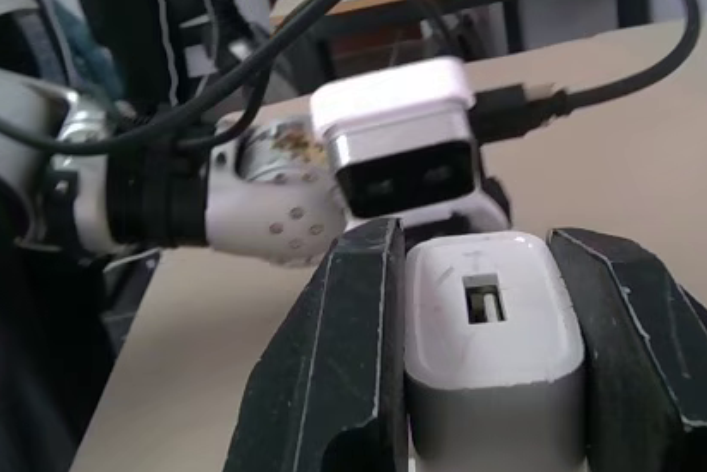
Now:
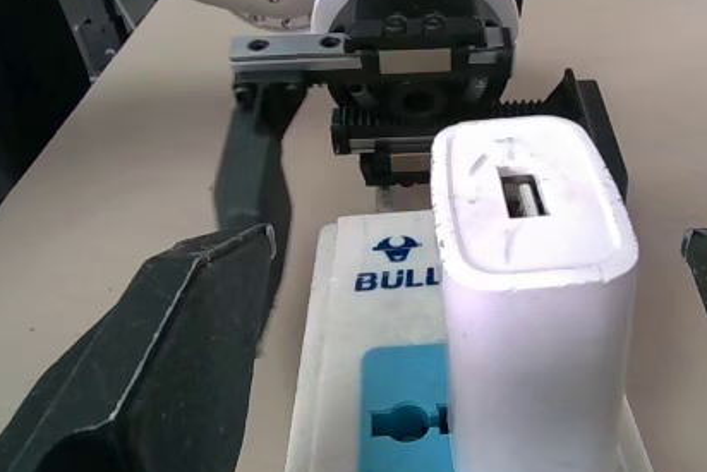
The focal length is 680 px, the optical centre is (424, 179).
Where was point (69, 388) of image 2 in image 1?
on the gripper
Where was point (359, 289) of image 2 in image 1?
out of view
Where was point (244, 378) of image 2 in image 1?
on the gripper
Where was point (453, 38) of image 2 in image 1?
hidden
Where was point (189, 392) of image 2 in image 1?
on the gripper
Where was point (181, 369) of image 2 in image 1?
on the gripper
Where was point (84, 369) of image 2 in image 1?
on the gripper
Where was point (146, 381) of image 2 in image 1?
on the gripper
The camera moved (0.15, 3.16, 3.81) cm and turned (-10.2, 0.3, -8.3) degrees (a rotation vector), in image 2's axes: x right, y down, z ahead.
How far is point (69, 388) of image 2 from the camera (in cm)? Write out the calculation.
Match in image 1: it moves with the camera, so can't triangulate
Depth by eye ~ 6.1 cm
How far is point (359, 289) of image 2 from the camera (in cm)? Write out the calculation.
Match in image 1: out of view, so can't triangulate
Depth by eye ~ 15.2 cm
